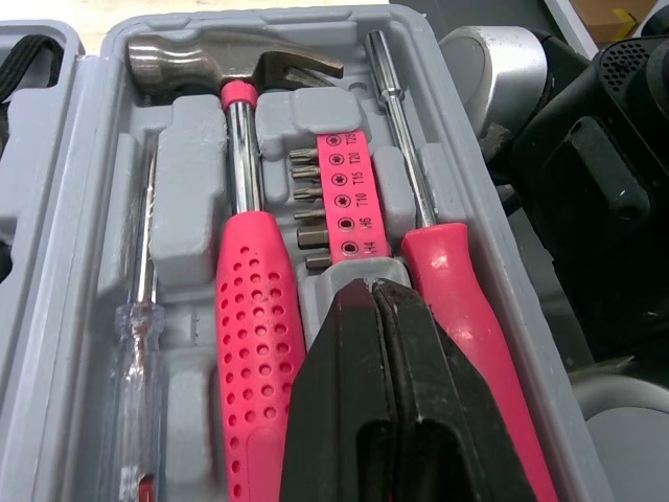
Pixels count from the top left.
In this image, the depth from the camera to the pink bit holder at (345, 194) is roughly 0.12 metres.
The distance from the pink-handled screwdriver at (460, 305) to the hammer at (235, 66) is 0.11 metres.
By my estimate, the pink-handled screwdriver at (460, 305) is 0.10 metres from the camera.
